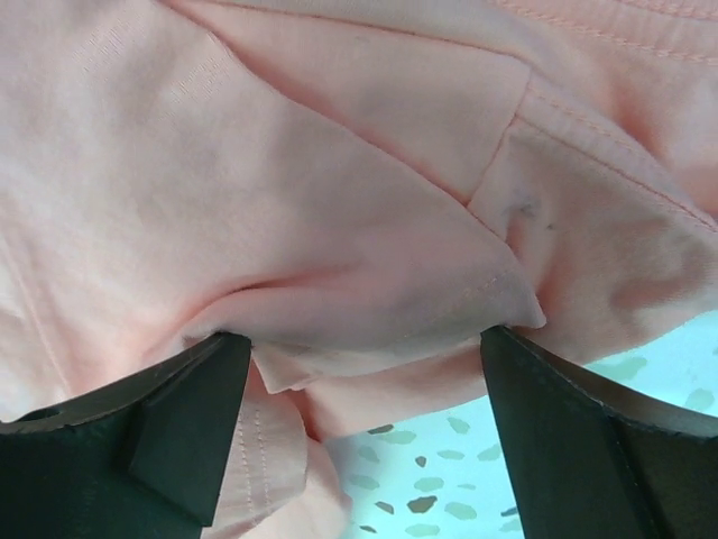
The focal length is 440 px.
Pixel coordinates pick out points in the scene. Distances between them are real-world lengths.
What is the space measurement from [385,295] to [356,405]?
5.7 centimetres

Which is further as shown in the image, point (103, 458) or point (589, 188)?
point (589, 188)

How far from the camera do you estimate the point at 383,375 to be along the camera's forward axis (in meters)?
0.157

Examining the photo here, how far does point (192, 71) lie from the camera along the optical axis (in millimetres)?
119

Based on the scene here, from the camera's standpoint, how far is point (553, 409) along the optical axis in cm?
9.1

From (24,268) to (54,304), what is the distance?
0.65 inches

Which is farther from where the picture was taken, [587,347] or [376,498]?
[376,498]

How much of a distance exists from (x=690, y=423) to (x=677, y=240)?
0.072 metres

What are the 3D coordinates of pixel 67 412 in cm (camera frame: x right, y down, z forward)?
(-5.0, 2.3, 7.3)

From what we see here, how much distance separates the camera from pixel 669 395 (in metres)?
0.159

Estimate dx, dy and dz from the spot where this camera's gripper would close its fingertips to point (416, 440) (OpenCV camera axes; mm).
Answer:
(23, 54, 44)

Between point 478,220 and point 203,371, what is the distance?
0.275 ft

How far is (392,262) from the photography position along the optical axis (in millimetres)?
130

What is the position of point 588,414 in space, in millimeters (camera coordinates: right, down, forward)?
(38, 24, 76)

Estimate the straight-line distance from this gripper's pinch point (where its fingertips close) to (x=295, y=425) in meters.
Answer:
0.051

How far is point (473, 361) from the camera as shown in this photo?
0.495ft

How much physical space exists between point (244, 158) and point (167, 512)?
89mm

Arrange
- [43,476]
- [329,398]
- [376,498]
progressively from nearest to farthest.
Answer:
[43,476] → [329,398] → [376,498]

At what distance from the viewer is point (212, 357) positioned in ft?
0.370

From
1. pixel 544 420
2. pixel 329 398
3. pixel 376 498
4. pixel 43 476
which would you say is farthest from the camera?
pixel 376 498

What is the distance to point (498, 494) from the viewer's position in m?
0.211

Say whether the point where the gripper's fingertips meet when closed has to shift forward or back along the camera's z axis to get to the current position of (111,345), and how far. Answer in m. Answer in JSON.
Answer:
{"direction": "forward", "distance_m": 0.022}

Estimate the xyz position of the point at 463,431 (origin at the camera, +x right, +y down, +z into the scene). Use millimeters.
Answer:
(40, 66, 186)

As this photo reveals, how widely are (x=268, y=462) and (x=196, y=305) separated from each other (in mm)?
66

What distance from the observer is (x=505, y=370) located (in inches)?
4.83

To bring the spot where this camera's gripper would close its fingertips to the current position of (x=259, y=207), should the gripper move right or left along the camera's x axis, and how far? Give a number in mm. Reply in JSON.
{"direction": "left", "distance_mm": 31}

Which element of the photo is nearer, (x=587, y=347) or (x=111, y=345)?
(x=587, y=347)
